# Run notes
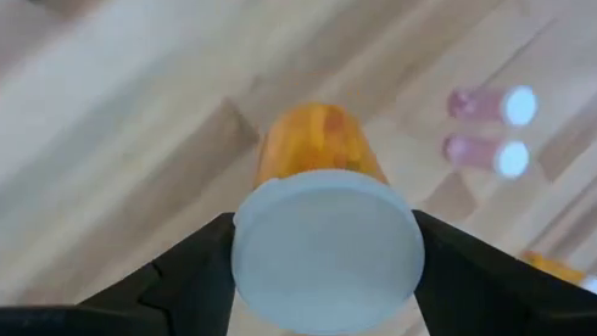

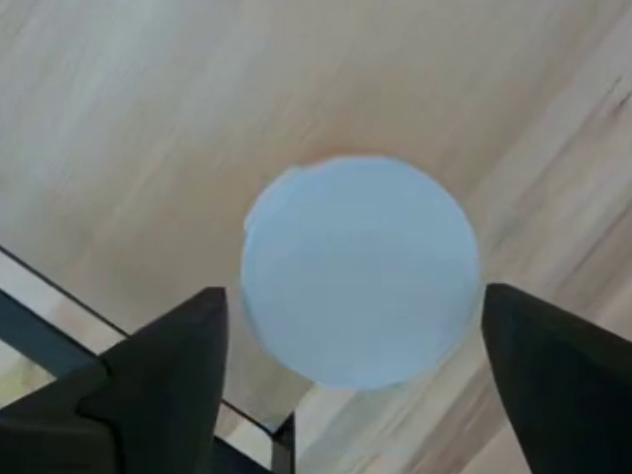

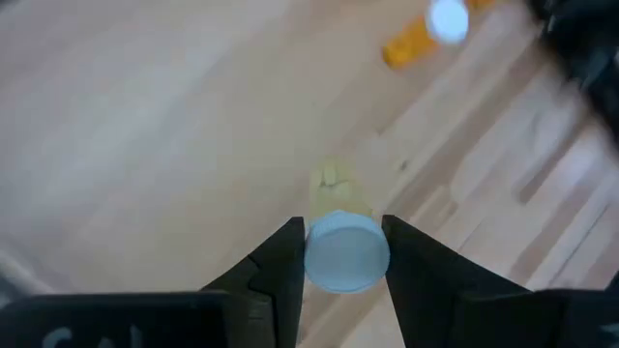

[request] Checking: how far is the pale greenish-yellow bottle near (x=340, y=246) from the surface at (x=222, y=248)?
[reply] 0.135 metres
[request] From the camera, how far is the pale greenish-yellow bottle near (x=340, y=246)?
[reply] 0.090 metres
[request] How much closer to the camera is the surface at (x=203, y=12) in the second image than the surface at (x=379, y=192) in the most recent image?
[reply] 0.248 metres
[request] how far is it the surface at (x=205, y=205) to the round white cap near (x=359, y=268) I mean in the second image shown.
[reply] 0.077 metres
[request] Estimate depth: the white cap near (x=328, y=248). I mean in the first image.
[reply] 0.090 metres
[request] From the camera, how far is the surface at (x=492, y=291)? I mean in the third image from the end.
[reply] 0.069 metres
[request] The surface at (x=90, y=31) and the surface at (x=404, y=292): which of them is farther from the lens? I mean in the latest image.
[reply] The surface at (x=90, y=31)
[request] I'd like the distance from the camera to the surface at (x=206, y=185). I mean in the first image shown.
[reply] 0.271 metres
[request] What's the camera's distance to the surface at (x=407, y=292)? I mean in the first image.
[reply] 0.093 metres
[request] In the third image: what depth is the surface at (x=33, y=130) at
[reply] 0.174 metres
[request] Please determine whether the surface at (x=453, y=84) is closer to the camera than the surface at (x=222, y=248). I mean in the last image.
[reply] No
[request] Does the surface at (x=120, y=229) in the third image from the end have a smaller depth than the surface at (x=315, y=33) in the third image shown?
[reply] No
